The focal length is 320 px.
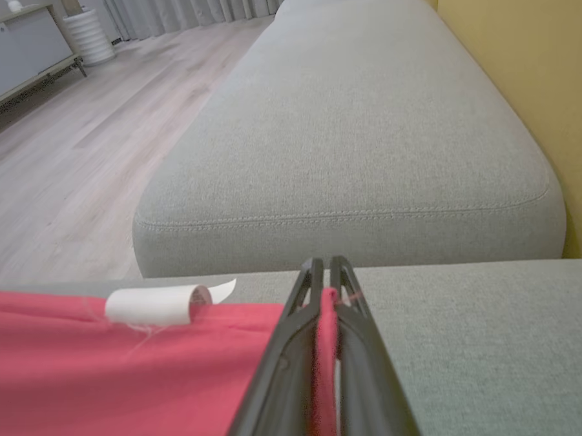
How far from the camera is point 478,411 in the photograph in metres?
0.15

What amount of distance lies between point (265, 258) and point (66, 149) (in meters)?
1.58

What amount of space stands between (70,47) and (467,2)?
8.878ft

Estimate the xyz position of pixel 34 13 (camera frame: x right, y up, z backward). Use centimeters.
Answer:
(-162.8, 130.4, -217.4)

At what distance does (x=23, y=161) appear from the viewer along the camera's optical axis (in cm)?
156.4

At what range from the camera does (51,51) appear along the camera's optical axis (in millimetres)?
2297

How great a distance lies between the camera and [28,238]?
1071mm

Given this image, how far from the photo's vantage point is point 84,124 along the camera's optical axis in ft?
5.78

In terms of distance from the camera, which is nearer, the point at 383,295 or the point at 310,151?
the point at 383,295

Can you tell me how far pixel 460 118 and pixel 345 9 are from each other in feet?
2.35

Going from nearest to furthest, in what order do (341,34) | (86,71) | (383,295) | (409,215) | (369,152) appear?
(383,295) → (409,215) → (369,152) → (341,34) → (86,71)

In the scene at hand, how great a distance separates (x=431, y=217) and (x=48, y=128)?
84.94 inches

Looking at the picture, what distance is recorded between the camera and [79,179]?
4.283ft

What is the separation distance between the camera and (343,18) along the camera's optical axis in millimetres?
860

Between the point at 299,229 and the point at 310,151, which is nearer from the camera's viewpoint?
the point at 299,229

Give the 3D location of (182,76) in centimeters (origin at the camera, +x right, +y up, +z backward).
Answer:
(-66.0, 86.8, -207.7)

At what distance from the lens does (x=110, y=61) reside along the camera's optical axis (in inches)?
110.93

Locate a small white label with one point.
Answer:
(150, 304)
